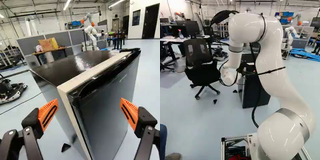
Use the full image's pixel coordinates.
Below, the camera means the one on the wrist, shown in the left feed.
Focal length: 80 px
* **the door near (111, 103) camera distance:** 0.29 meters.
* **distance from the point at (158, 92) to the door near (111, 103):** 1.32 meters.
* **the point at (51, 115) or the point at (154, 53) in front:** The point at (51, 115).
* **estimated 3D distance, the point at (51, 115) to the point at (154, 53):** 3.79 meters.
* **distance from camera to the point at (135, 35):** 6.15 meters.
* **the point at (64, 51) depth:** 2.87 meters.
